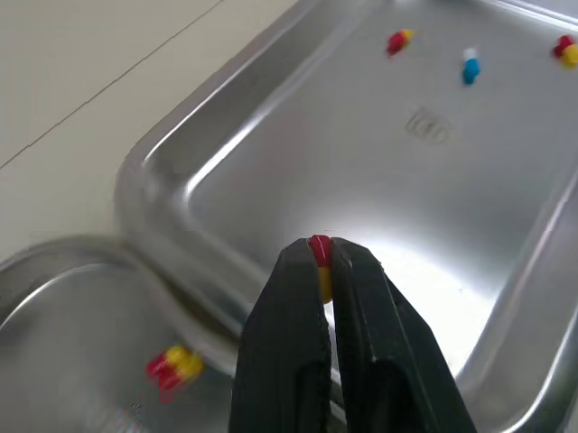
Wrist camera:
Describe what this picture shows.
A dark gripper holds a small red and yellow piece over a silver metal tray with a few other small colored pieces in it, next to a round metal dish on a pale surface.
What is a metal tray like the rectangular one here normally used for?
Holding or carrying small items
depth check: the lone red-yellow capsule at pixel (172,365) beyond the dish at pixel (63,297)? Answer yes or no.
no
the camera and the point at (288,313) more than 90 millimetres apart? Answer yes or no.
no
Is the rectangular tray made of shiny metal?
Yes, the rectangular tray looks like shiny metal.
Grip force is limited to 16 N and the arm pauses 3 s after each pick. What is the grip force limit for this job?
16 N
